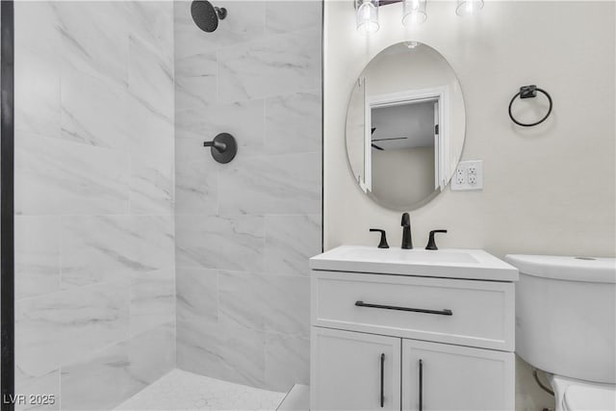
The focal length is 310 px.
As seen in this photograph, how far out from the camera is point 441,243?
1.34 meters

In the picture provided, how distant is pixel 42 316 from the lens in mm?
1155

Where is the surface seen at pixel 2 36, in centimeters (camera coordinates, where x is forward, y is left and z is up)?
(106, 104, 57)

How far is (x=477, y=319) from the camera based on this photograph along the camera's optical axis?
90cm

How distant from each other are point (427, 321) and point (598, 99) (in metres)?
1.06

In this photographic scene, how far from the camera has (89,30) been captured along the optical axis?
133cm

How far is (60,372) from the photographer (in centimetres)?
121

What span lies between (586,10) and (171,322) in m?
2.35

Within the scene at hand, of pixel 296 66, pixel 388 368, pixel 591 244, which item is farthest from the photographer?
pixel 296 66

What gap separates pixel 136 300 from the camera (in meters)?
1.54

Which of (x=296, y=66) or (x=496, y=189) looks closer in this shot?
(x=496, y=189)

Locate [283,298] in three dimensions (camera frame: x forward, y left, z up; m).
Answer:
(1.54, 0.12, -0.46)

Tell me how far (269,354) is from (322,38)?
5.12 ft

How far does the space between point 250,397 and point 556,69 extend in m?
1.94

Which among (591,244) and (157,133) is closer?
(591,244)

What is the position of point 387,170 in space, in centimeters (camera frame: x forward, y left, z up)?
(142, -36, 16)

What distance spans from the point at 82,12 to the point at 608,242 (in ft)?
7.41

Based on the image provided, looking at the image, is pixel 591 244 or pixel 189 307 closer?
pixel 591 244

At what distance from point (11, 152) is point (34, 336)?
25.9 inches

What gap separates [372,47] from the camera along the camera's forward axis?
144 cm

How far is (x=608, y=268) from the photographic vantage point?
963 millimetres

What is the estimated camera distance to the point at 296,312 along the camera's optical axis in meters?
1.52

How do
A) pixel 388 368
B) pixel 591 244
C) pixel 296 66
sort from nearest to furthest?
pixel 388 368, pixel 591 244, pixel 296 66
